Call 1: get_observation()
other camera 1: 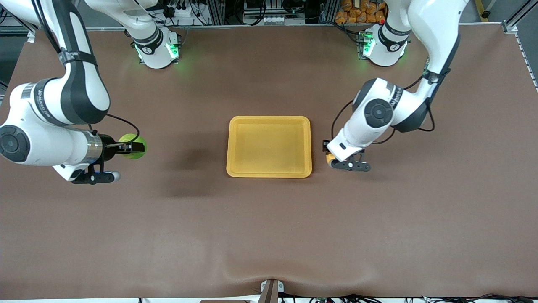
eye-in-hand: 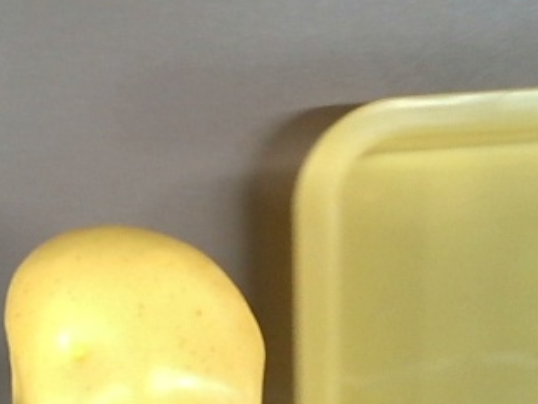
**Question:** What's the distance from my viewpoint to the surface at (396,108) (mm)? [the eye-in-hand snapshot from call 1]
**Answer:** 232 millimeters

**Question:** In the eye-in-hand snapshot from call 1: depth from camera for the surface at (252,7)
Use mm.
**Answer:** 232 millimeters

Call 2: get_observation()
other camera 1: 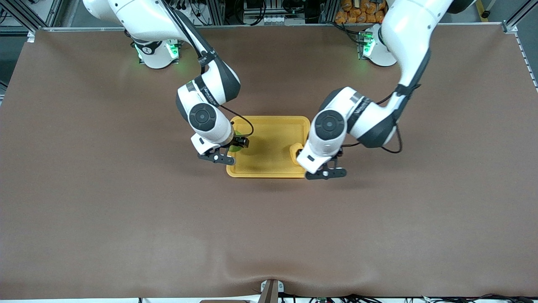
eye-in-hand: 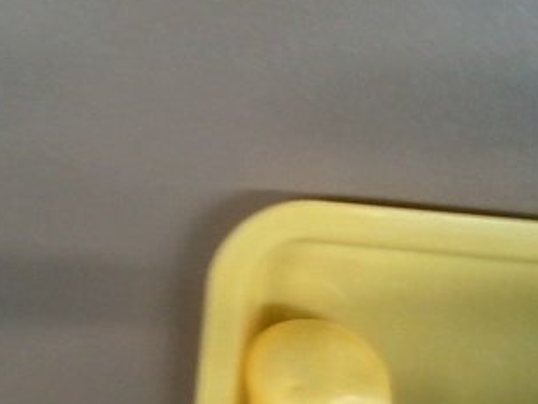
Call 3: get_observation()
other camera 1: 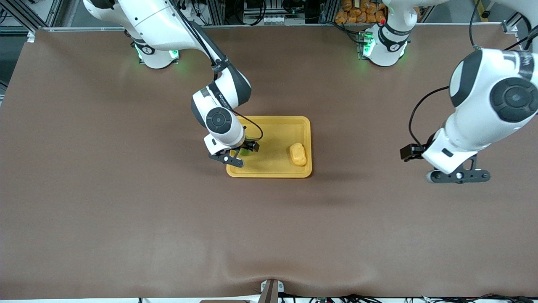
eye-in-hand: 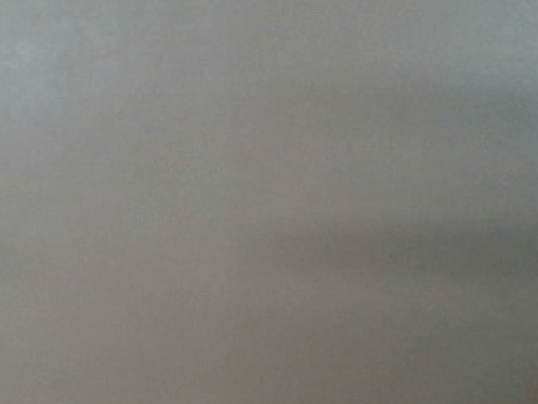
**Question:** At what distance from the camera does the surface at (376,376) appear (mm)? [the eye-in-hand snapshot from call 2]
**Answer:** 260 millimeters

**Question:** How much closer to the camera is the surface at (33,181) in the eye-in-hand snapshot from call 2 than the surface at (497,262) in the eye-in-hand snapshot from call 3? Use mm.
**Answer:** 204 millimeters

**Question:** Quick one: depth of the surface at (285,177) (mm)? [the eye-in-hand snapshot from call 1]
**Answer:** 247 millimeters

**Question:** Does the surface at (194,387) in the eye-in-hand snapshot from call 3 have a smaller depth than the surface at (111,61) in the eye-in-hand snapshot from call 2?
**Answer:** no

